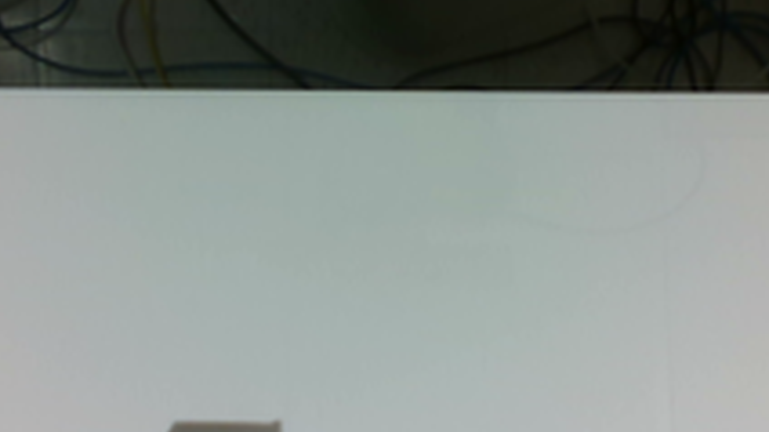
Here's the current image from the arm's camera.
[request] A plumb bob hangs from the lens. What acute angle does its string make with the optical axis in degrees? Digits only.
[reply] 2
